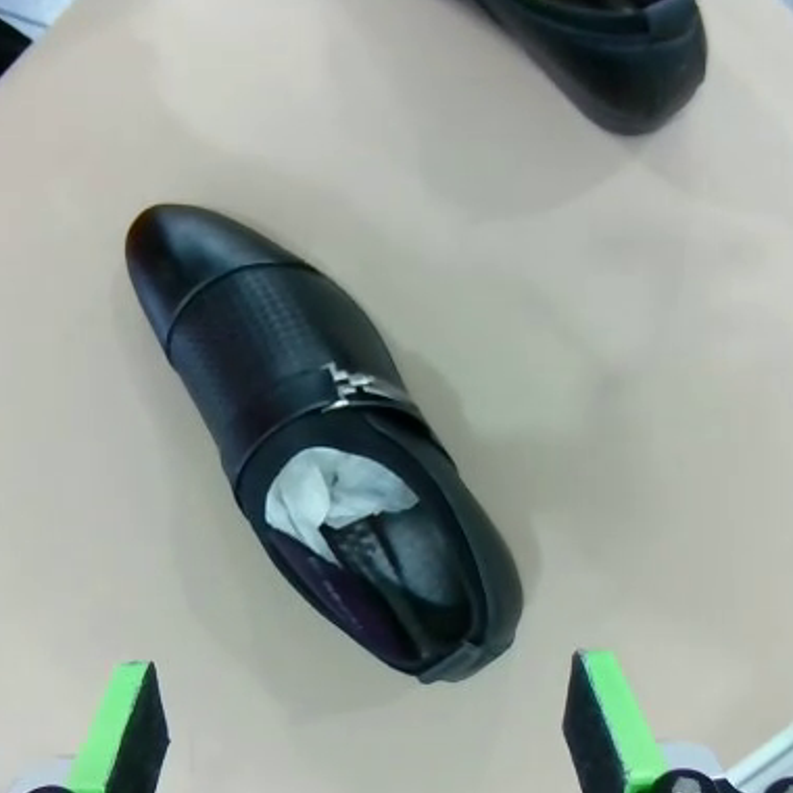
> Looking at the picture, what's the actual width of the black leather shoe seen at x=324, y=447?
8.0 centimeters
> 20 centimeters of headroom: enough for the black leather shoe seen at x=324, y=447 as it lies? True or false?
True
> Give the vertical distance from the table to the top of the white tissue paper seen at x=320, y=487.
9.2 centimeters
